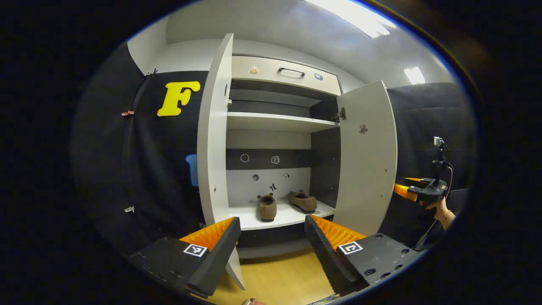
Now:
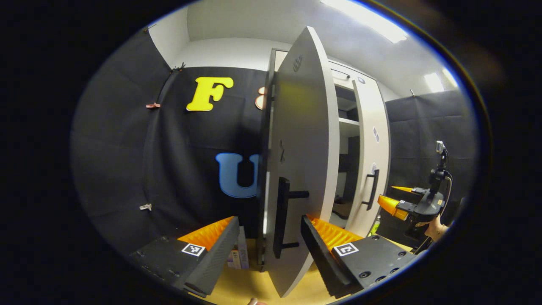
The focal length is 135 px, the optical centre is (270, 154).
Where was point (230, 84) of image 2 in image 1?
[197, 88]
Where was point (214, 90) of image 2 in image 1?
[182, 94]
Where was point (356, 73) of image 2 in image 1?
[313, 70]
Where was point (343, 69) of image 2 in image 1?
[297, 67]
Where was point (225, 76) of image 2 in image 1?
[192, 80]
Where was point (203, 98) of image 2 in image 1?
[172, 103]
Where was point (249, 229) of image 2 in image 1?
hidden
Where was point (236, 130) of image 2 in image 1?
hidden
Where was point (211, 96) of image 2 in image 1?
[179, 101]
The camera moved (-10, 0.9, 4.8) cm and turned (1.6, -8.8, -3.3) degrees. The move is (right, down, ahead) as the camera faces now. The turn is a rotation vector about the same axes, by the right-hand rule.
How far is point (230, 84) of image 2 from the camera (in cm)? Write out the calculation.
Match in image 1: (197, 88)
Lens distortion: too large to triangulate
Depth: about 86.2 cm
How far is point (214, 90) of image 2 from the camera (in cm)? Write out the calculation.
Match in image 1: (182, 94)
Lens distortion: too large to triangulate
Depth: about 81.8 cm
